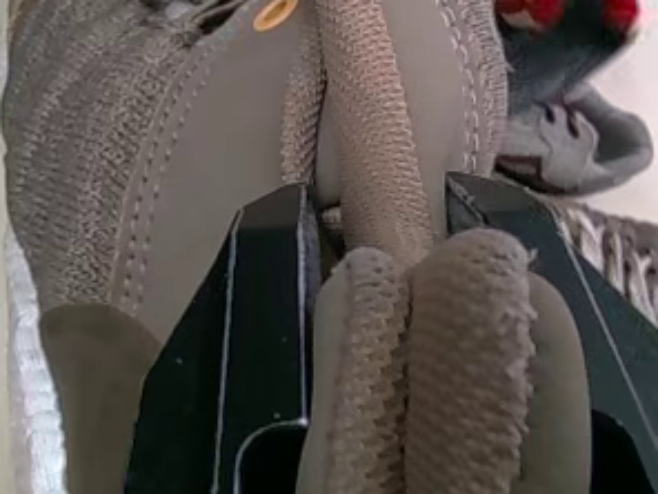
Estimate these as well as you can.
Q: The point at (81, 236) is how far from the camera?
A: Approx. 0.111 meters
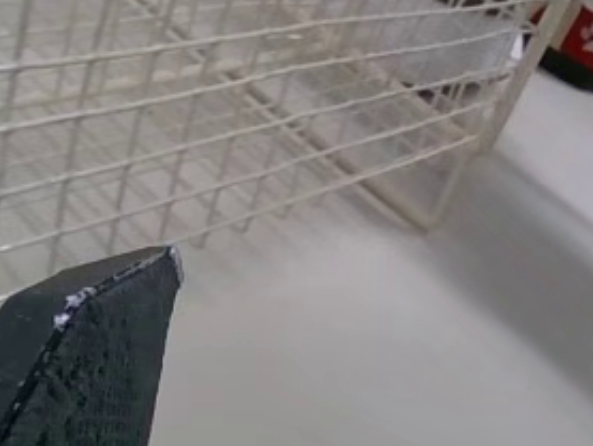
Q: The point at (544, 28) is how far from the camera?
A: Approx. 0.235 meters
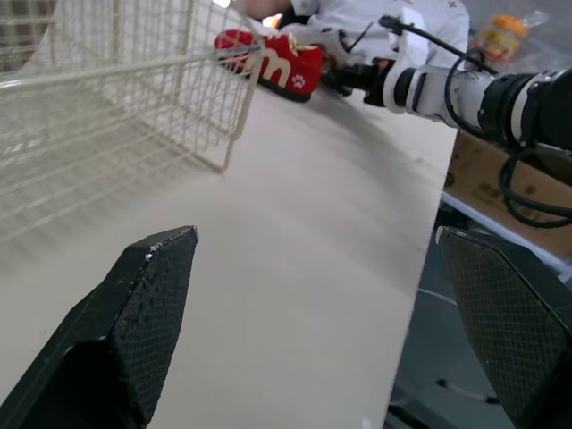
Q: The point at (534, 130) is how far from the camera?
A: Approx. 0.295 meters
